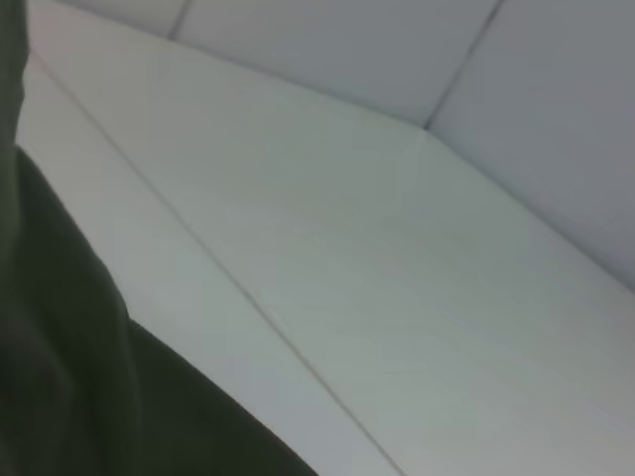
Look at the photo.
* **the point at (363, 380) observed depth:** 46.9cm.
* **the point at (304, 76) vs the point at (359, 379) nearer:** The point at (359, 379).
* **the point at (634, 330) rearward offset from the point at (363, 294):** 26.4cm.
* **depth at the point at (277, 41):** 95.1cm.
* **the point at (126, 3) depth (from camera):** 83.8cm.
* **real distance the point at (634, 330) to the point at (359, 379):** 45.4cm.
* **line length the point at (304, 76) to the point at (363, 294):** 46.9cm.
